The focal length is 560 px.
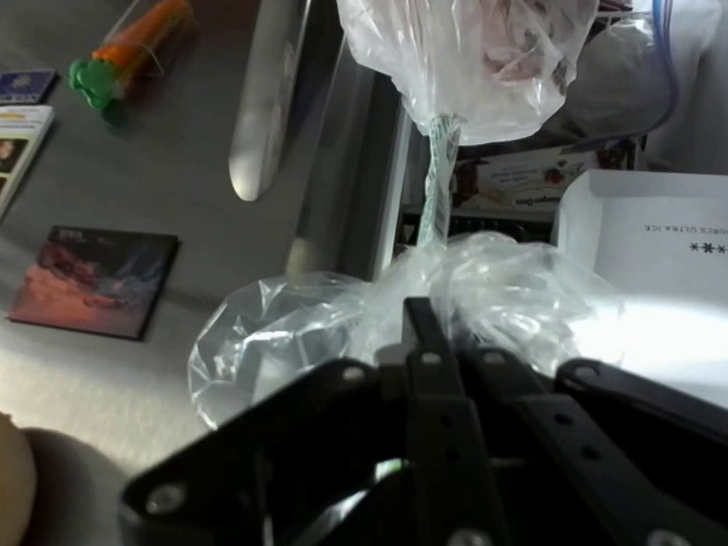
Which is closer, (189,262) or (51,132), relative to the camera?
(189,262)

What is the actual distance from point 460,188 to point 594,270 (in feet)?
1.260

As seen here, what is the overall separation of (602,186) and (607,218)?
1.32 inches

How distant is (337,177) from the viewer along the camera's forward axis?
352 millimetres

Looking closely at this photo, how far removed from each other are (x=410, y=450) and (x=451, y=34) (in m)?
0.150

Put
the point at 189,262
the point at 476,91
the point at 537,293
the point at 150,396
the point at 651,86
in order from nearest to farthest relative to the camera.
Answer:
the point at 537,293 → the point at 476,91 → the point at 150,396 → the point at 189,262 → the point at 651,86

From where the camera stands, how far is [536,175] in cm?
73.7

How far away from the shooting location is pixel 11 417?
0.281m

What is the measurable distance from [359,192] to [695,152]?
0.496 meters

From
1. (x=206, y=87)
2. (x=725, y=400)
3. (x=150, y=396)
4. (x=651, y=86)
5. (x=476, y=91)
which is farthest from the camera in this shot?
(x=651, y=86)

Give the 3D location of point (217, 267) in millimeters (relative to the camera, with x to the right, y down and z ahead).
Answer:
(-81, -3, 301)

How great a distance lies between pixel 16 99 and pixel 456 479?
1.564ft

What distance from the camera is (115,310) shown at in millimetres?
301

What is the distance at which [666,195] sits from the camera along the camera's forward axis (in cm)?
44.9

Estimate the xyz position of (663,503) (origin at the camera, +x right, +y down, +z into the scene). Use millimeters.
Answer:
(40, 31, 78)

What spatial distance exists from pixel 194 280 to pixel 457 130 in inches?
6.70

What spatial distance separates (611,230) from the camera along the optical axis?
44.2 centimetres

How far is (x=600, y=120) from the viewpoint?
728 mm

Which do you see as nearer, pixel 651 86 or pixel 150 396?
pixel 150 396

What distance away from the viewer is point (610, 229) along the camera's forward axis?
442 mm

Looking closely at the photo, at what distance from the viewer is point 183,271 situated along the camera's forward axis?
11.99 inches

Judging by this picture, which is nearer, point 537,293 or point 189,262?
point 537,293

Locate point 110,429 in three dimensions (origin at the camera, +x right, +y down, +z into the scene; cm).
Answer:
(-12.5, 7.7, 26.6)
